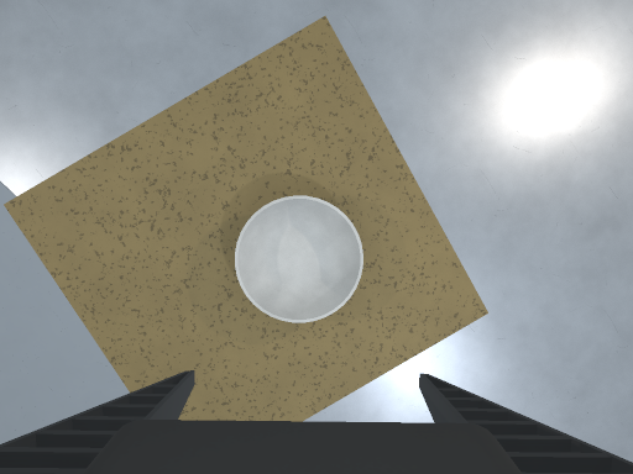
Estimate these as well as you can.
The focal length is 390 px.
As shown by the wrist cam, the gripper reaches the point at (x=301, y=170) in aim by moving up.
The axial distance from the jaws to the bowl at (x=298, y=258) is 0.275 m.
Counting only the direction the gripper points, the point at (x=301, y=170) is ahead of the jaw tips by 0.281 m.
For alignment with the point at (x=280, y=348), the direction of travel is left.
The sideways correction needed to align the end effector with the bowl is 0.012 m to the left.
The point at (x=280, y=348) has a depth from the camera of 0.428 m.
